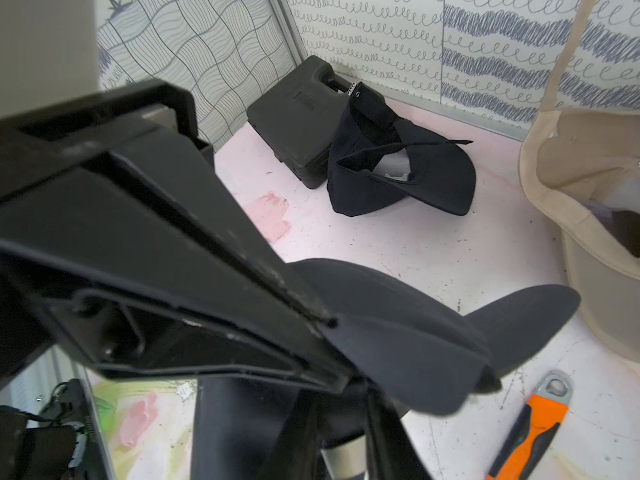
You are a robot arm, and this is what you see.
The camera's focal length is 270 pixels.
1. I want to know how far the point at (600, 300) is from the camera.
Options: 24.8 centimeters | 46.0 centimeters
24.8 centimeters
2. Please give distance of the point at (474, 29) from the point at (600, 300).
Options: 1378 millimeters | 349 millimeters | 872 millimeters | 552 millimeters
349 millimeters
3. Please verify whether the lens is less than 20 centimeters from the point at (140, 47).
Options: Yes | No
No
